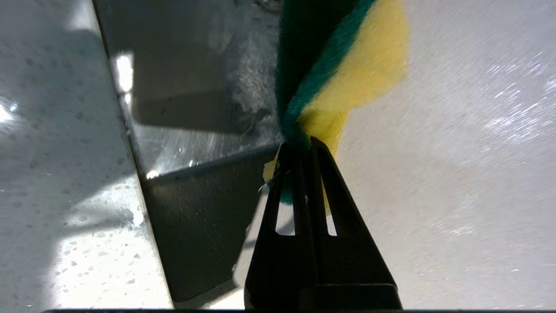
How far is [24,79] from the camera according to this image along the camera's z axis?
0.12 meters

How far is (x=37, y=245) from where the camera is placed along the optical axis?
0.470 ft

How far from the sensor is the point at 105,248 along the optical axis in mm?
166

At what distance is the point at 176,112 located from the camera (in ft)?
1.23

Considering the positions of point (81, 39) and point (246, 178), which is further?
point (246, 178)

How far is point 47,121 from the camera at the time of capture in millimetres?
130

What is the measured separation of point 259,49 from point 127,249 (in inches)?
13.11

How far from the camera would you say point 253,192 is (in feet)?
1.24

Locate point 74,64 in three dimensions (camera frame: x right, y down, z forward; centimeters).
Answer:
(-9.5, -4.5, 13.1)

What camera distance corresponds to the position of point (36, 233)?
0.14m

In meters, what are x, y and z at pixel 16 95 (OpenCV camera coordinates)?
(-0.113, -0.028, 0.121)

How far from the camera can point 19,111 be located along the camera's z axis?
0.12 meters

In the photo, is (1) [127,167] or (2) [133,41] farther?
(2) [133,41]

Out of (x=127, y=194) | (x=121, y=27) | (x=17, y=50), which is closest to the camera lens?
(x=17, y=50)

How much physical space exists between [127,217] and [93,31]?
0.332ft

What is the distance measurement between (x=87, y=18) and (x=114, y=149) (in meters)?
0.06

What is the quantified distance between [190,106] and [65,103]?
0.26 metres

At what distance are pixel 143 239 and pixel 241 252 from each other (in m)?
0.12

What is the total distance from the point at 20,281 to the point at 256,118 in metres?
0.34

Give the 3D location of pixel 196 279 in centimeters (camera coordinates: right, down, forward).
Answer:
(-7.4, 10.7, 25.5)

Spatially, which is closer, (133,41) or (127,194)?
(127,194)

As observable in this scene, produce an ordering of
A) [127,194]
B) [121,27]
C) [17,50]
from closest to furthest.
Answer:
[17,50], [127,194], [121,27]

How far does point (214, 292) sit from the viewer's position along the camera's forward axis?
0.24 metres
